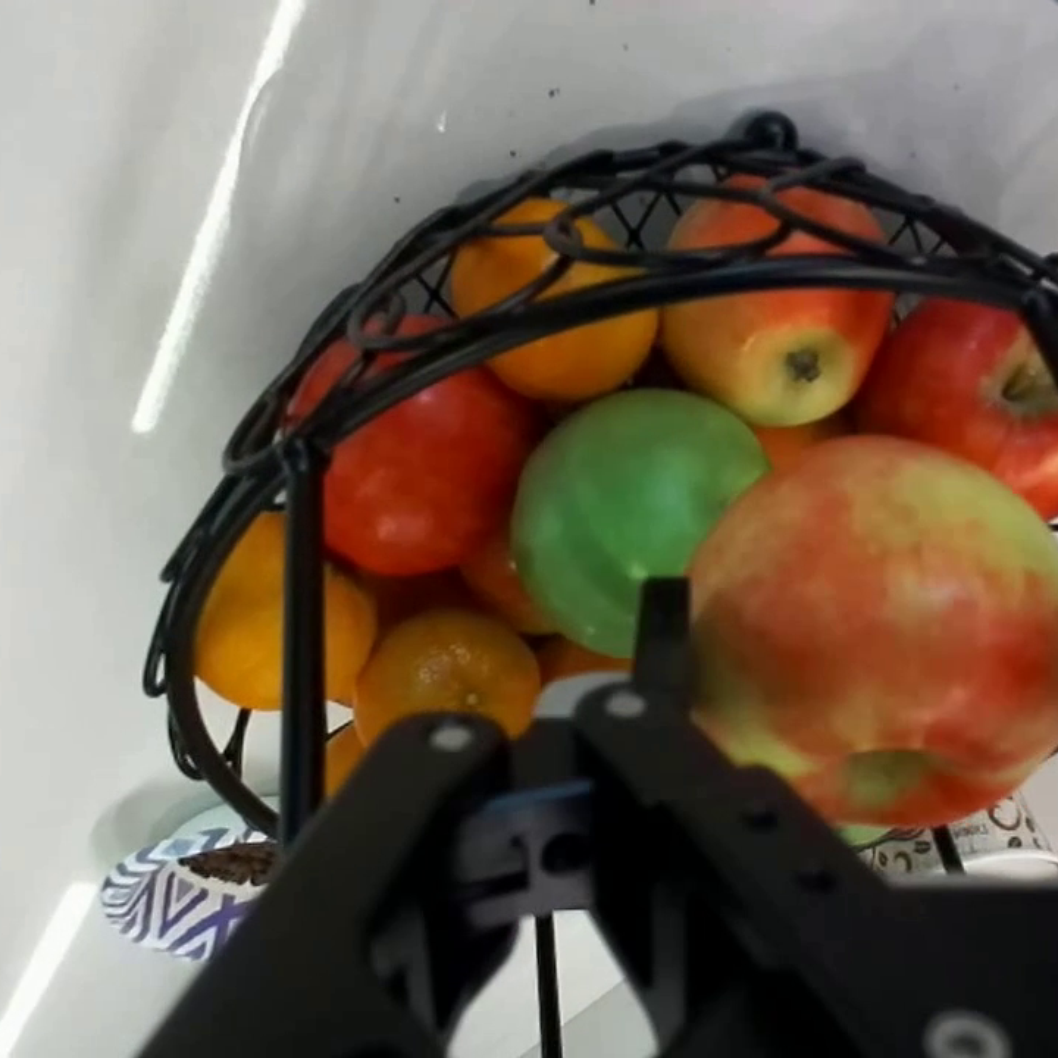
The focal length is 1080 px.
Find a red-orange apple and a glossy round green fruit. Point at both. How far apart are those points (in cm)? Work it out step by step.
Red-orange apple: pixel (889, 604), depth ≈ 15.0 cm
Glossy round green fruit: pixel (641, 468), depth ≈ 25.7 cm
Difference in the image plane ≈ 4.7 cm
Depth difference = 25.7 - 15.0 = 10.7 cm
Straight-line distance = sqrt(difference in the image plane^2 + depth difference^2) = sqrt(4.7^2 + 10.7^2) = 11.7 cm
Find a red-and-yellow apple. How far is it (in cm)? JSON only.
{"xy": [960, 394], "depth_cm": 27.2}
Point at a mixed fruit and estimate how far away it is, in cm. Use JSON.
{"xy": [772, 406], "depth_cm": 28.3}
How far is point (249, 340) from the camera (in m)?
0.322
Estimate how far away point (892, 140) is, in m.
0.309
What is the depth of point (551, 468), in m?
0.268
